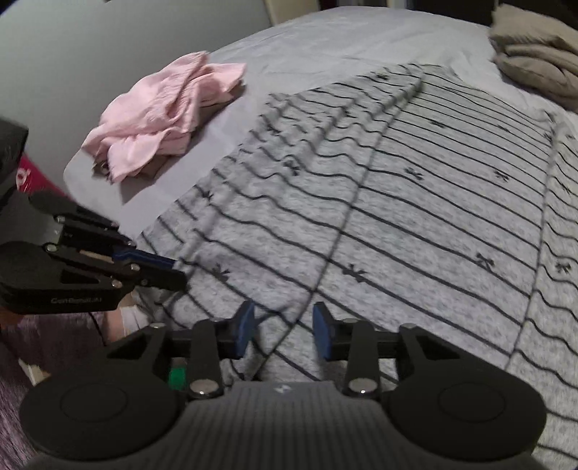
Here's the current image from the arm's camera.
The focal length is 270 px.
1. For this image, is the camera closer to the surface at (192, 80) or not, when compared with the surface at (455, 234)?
No
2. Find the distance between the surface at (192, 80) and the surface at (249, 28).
The distance is about 1770 mm.
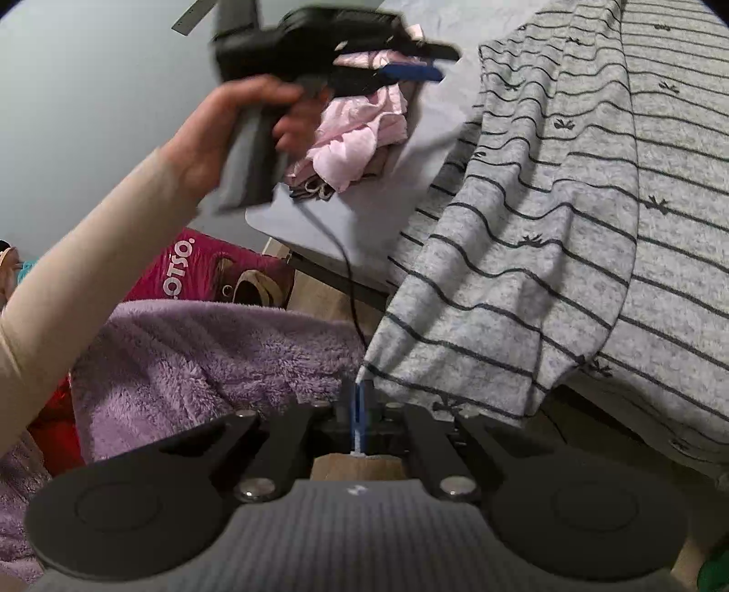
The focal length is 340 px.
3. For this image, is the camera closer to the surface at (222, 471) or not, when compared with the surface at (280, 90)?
Yes
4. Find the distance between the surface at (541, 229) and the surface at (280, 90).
The distance is about 197 mm.
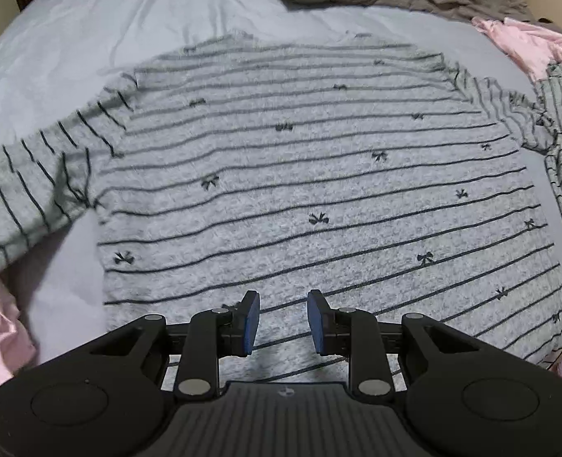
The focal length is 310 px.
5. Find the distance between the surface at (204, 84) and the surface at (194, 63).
The distance is about 45 mm.
